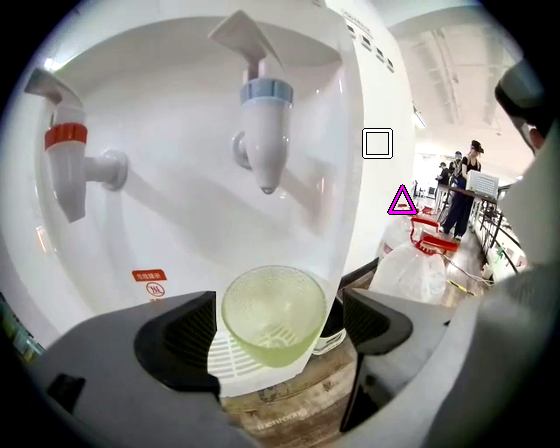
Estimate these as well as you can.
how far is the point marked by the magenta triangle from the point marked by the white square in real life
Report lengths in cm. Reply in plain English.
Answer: It's about 54.2 centimetres.
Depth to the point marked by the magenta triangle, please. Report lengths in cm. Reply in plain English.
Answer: That's 77.2 centimetres.
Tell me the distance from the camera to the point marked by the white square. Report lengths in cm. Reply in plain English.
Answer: I'd estimate 51.1 centimetres.
